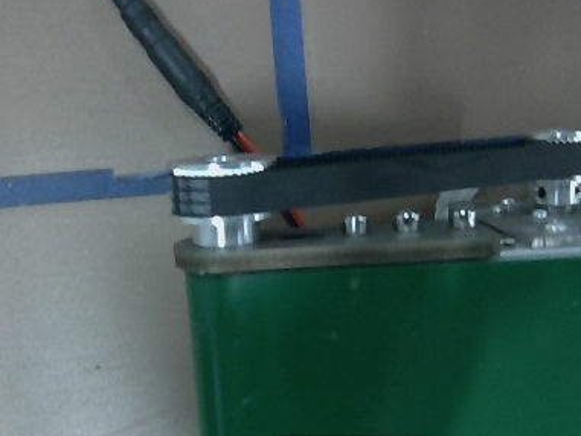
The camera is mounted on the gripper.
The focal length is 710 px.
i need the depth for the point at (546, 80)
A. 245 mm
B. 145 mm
A. 245 mm

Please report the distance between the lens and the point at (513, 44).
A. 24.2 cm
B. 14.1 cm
A. 24.2 cm

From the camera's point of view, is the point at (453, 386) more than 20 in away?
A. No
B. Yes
A. No

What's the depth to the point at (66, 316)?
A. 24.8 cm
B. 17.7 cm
A. 24.8 cm

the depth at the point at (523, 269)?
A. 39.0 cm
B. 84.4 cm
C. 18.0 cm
C. 18.0 cm

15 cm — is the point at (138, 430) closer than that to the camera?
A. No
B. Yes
A. No

